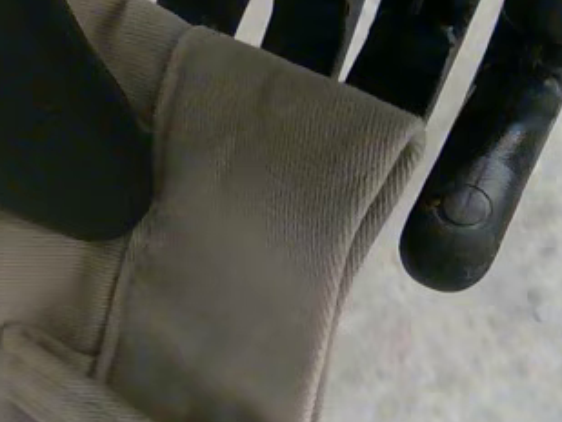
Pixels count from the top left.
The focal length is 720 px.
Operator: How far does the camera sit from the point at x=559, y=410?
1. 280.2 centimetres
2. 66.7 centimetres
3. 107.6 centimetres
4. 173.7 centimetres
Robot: 2. 66.7 centimetres
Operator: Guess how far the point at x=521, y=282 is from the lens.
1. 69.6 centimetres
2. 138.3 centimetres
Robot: 1. 69.6 centimetres
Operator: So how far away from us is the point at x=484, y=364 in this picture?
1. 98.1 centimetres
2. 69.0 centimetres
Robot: 2. 69.0 centimetres
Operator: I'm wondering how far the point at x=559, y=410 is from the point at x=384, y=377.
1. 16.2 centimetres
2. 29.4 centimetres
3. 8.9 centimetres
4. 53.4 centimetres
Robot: 1. 16.2 centimetres
